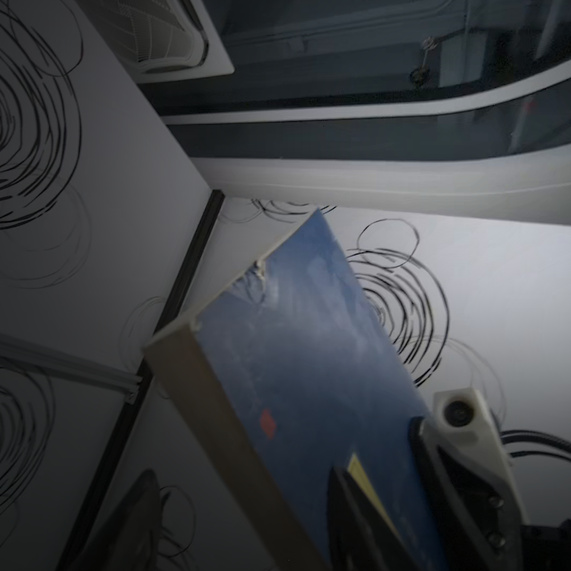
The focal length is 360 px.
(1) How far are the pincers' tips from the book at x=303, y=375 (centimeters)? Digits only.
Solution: 4.3
